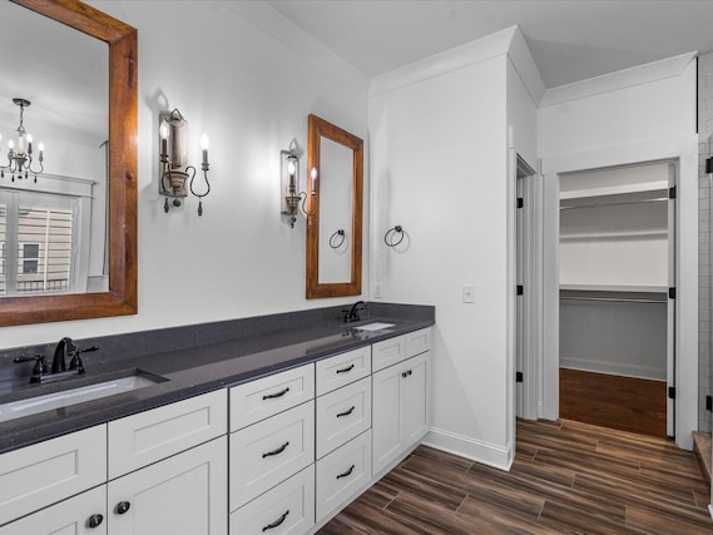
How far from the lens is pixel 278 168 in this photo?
2.53 meters

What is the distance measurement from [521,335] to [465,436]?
3.65 feet

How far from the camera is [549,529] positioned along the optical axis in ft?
6.66

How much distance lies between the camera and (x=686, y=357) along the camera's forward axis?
2956 mm

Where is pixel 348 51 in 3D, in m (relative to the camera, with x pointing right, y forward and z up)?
(-0.05, 2.92, 1.52)

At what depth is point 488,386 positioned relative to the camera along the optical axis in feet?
9.07

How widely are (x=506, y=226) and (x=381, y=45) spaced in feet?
4.92

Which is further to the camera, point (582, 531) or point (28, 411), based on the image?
point (582, 531)

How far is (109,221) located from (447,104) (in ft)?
7.48

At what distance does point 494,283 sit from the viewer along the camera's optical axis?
2.73 metres

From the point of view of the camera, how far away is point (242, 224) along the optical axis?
2314 mm

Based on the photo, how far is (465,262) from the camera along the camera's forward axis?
113 inches

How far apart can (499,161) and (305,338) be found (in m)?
1.70

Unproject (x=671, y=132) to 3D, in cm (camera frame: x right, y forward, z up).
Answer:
(231, 302, 99)

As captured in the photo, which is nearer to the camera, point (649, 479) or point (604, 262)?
point (649, 479)

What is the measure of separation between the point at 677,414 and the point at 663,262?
2.24 metres

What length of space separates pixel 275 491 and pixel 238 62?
2171 millimetres

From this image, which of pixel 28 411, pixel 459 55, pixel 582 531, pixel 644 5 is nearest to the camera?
pixel 28 411

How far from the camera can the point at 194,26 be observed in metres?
2.06

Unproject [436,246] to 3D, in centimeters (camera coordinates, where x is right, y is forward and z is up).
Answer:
(58, 299, 16)

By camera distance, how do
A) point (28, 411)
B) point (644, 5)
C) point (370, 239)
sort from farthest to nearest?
point (370, 239)
point (644, 5)
point (28, 411)

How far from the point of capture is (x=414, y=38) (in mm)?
2738

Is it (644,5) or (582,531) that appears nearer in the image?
(582,531)
